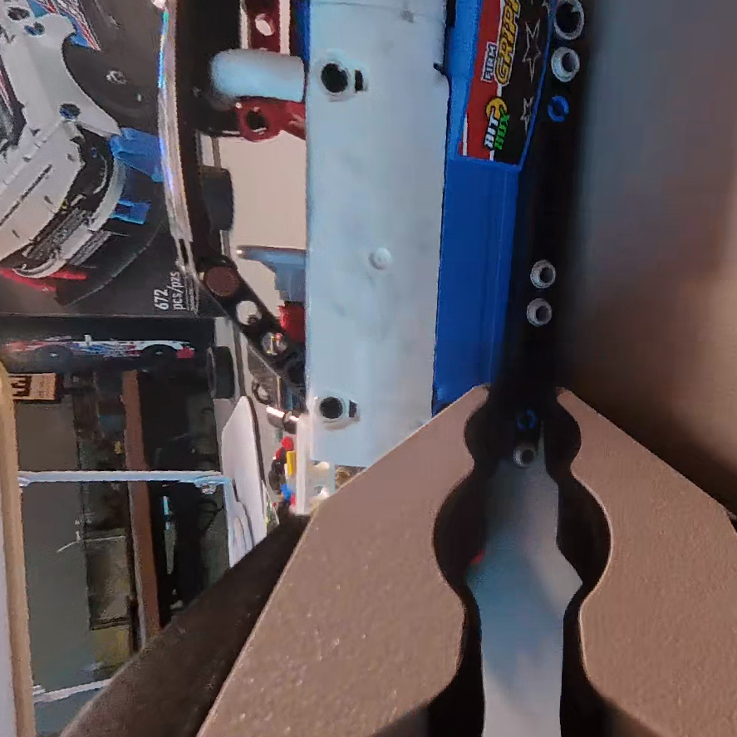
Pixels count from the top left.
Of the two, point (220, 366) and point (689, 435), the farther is point (220, 366).
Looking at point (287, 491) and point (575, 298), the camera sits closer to point (575, 298).
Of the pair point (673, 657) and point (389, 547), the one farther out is point (389, 547).
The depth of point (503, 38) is 132 millimetres.
